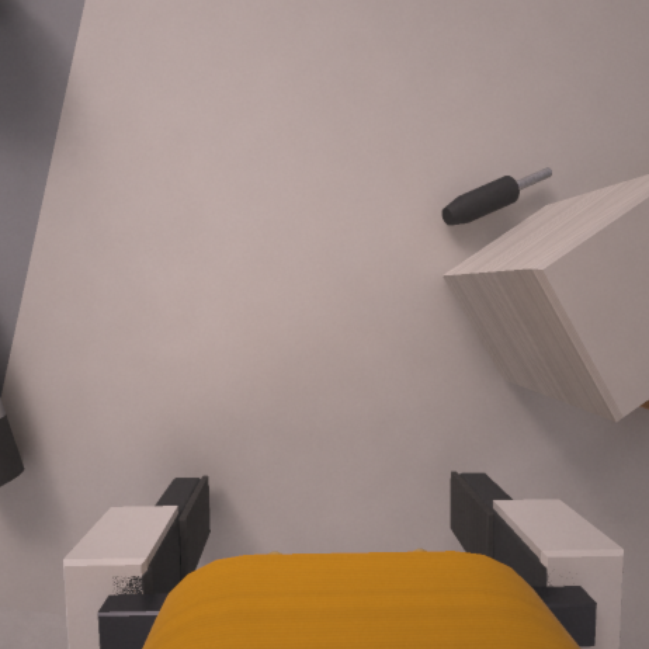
<question>Of the two, the point at (319, 197) and the cube located at (592, 294), which one is farther back? Answer in a sentence.</question>
<answer>The point at (319, 197) is more distant.</answer>
<question>Please determine whether the point at (92, 281) is closer to the camera than the point at (637, 90).</question>
<answer>yep</answer>
<question>what is distance between the cube located at (592, 294) and the plug located at (489, 198)
Tell me briefly.</question>
<answer>Around 5.4 centimetres, point to point.</answer>
<question>So how far away from us is the plug located at (489, 198) in this picture? Tell me briefly.</question>
<answer>Looks like 13.6 centimetres.</answer>
<question>Camera-to-point at (356, 117) range? Tell me briefly.</question>
<answer>Roughly 13.6 centimetres.</answer>
